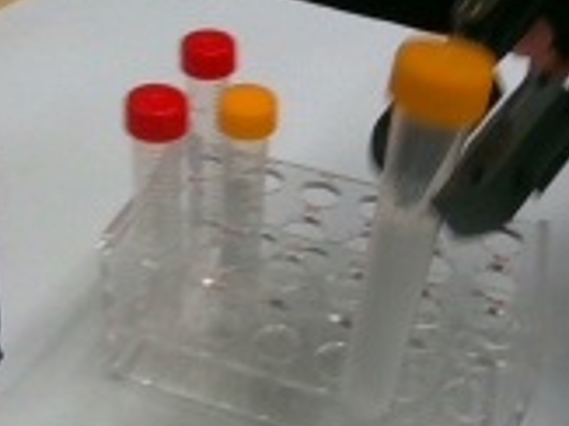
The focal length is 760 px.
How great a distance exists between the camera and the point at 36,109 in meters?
0.461

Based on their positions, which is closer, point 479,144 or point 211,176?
point 479,144

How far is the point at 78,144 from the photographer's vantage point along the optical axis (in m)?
0.436

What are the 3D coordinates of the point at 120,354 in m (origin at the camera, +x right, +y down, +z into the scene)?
(-0.065, 0.055, 0.301)

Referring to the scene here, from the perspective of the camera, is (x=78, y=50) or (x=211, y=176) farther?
(x=78, y=50)

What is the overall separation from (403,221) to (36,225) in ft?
0.834

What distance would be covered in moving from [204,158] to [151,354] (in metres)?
0.078

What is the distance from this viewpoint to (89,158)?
0.425 m

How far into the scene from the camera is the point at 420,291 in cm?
19.0

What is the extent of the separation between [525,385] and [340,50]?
0.353m

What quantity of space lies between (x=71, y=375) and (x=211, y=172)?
0.101 metres

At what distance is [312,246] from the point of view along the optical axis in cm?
28.3

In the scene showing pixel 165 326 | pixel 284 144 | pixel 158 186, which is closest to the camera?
pixel 158 186

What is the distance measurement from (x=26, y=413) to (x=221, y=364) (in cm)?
7.9

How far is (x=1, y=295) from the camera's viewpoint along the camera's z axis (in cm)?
34.1

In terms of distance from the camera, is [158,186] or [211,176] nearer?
[158,186]

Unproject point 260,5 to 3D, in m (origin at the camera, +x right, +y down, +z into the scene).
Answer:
(-0.020, -0.168, 0.605)

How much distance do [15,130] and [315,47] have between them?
0.225 metres

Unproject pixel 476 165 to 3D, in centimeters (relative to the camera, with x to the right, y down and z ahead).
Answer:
(4.3, -1.1, 17.2)

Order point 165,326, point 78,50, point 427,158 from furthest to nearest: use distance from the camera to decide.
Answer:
point 78,50, point 165,326, point 427,158

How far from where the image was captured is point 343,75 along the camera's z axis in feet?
1.719

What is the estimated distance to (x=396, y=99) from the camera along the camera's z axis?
159 mm

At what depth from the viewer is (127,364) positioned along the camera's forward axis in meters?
0.304
